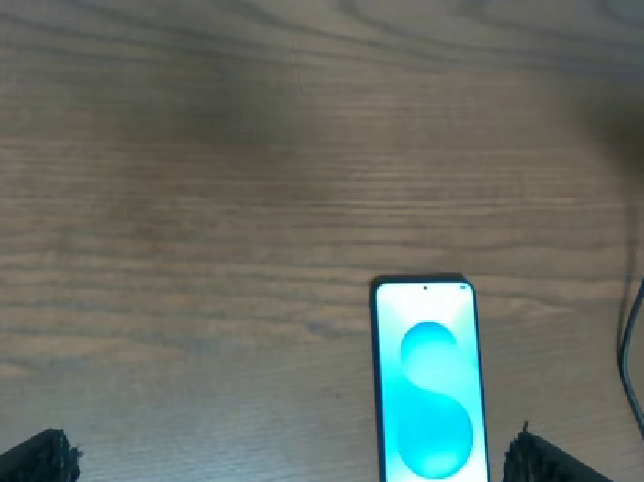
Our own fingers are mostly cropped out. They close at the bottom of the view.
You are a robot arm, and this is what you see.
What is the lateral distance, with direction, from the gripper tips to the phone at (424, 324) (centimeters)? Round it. 9 centimeters to the right
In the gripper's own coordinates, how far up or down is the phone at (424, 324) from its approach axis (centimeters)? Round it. 10 centimeters down
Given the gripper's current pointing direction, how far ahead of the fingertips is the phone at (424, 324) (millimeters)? 222 millimeters
